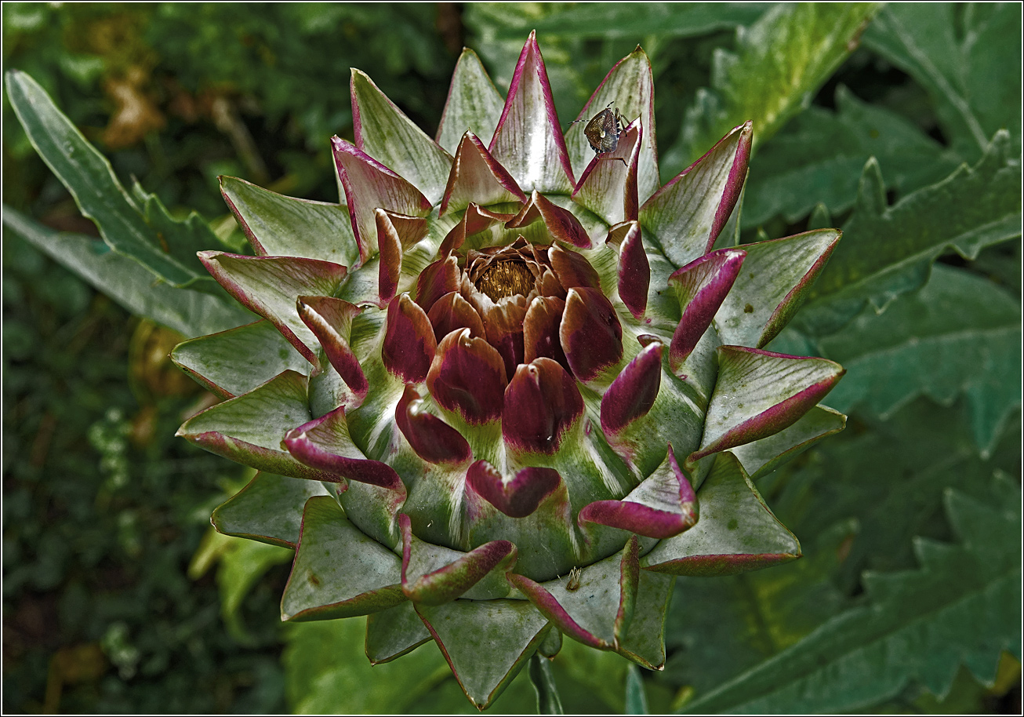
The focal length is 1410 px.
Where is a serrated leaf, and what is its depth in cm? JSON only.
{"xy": [104, 191], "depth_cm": 35.1}
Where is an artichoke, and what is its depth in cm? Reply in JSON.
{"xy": [510, 378], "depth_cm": 27.6}
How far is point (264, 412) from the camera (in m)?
0.285
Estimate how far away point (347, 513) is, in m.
0.292
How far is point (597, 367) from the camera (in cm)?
27.9
